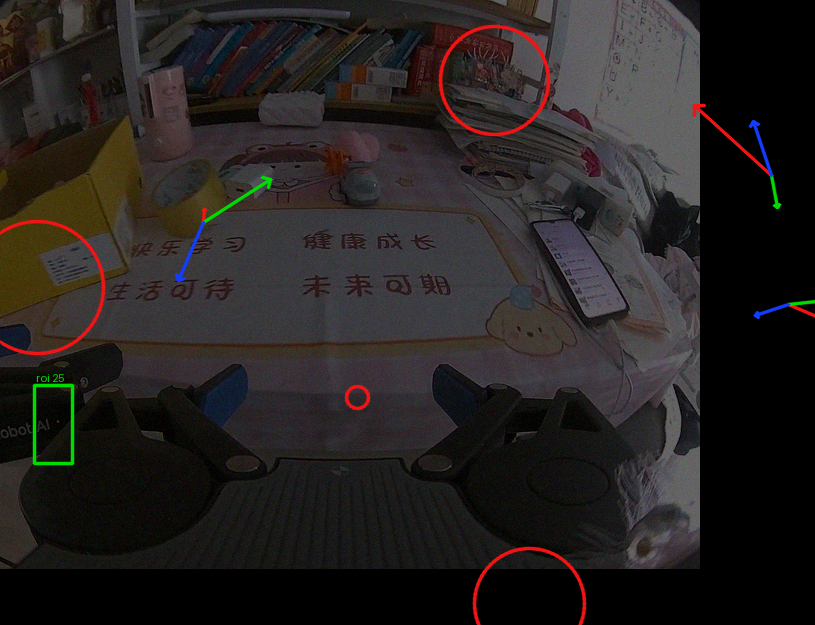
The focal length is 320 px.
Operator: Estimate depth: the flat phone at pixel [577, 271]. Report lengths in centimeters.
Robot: 30.0
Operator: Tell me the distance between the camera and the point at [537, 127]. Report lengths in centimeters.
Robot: 43.6
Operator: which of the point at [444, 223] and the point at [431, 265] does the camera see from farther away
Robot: point at [444, 223]
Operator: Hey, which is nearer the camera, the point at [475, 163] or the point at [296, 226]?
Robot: point at [296, 226]
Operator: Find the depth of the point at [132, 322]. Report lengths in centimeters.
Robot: 24.9
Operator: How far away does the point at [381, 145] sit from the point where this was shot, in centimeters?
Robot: 53.6
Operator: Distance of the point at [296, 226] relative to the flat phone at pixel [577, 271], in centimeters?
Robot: 32.7
